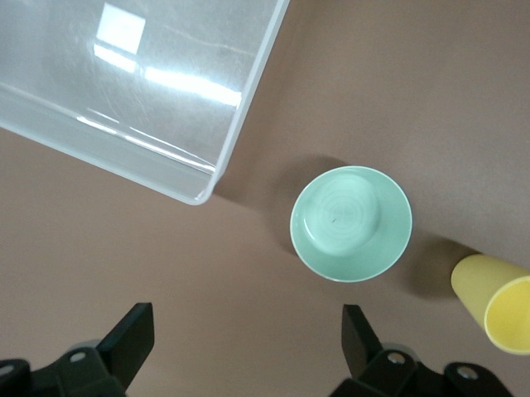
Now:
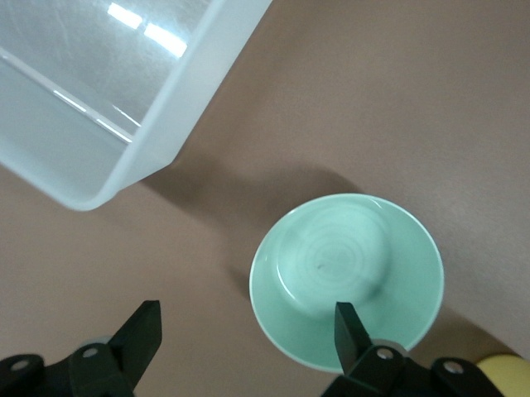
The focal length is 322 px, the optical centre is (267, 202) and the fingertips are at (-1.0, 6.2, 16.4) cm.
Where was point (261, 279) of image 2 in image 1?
[297, 235]
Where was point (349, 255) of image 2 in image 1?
[351, 209]
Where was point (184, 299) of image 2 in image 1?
[250, 261]
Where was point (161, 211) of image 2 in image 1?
[223, 206]
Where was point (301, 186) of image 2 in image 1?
[310, 170]
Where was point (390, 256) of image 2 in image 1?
[379, 204]
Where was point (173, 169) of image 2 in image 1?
[225, 177]
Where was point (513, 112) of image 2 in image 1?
[437, 94]
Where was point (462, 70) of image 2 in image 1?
[398, 74]
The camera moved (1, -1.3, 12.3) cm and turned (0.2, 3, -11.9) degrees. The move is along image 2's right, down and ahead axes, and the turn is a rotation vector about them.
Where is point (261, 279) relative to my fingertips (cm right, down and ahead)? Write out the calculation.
In image 1: (297, 235)
Lens distortion: small
Corrected for the turn = (297, 235) rotated by (-0.2, -3, 11.9) degrees = (273, 240)
Shift in y = 240 - 279 = -39 px
Pixels from centre = 240 - 202 = 38 px
Depth = (focal length * move down - pixels from centre * move ahead) / shift = (322 * (-1.3) - 38 * 12.3) / (-39) = (-418.6 - 467.4) / (-39) = -886 / (-39) = 22.7 cm
Right of the camera = (x - centre x) * depth / focal length = (261 - 267) * 22.7 / 322 = -0.4 cm
Down from the camera = (y - centre y) * depth / focal length = (279 - 202) * 22.7 / 322 = 5.4 cm
Offset = (right, down, depth) - fingertips = (-0.4, 5.4, 22.7) - (-1.0, 6.2, 16.4) = (0.6, -0.8, 6.3) cm
If I closed now, would that point be between the fingertips? no
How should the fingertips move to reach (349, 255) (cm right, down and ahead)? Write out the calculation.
In image 1: (351, 209)
Lens distortion: small
Corrected for the turn = (351, 209) rotated by (-0.2, -3, 11.9) degrees = (330, 225)
Shift in y = 225 - 255 = -30 px
Pixels from centre = 225 - 202 = 23 px
Depth = (focal length * move down - pixels from centre * move ahead) / shift = (322 * (-1.3) - 23 * 12.3) / (-30) = (-418.6 - 282.9) / (-30) = -701.5 / (-30) = 23.4 cm
Right of the camera = (x - centre x) * depth / focal length = (349 - 267) * 23.4 / 322 = 6.0 cm
Down from the camera = (y - centre y) * depth / focal length = (255 - 202) * 23.4 / 322 = 3.9 cm
Offset = (right, down, depth) - fingertips = (6.0, 3.9, 23.4) - (-1.0, 6.2, 16.4) = (7.0, -2.3, 7.0) cm
If I closed now, would that point be between the fingertips? no
